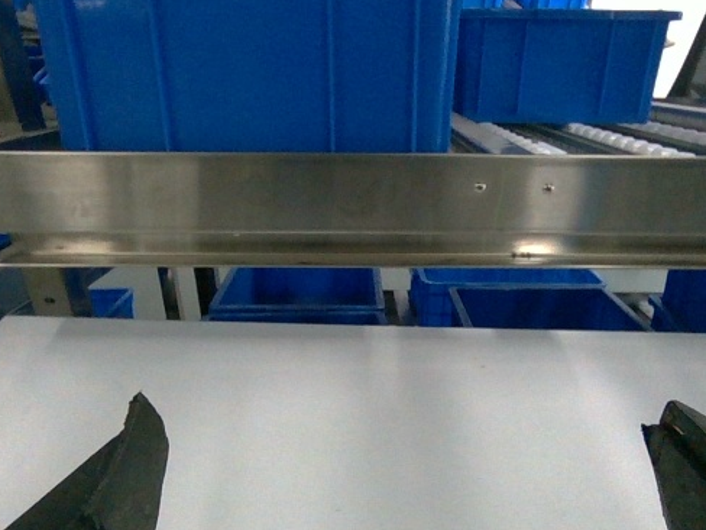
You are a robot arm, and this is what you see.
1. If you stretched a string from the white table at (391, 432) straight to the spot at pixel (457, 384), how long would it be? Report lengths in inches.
3.3 inches.
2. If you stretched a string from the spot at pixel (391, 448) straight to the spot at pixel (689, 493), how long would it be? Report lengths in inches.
14.7 inches.
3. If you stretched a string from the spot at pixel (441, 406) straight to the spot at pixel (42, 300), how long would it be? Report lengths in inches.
19.6 inches.
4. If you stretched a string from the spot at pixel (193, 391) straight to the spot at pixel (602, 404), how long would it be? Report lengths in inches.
13.7 inches.
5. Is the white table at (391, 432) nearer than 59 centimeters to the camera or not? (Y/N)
Y.
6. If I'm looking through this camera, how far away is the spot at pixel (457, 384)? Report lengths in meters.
0.506 meters.
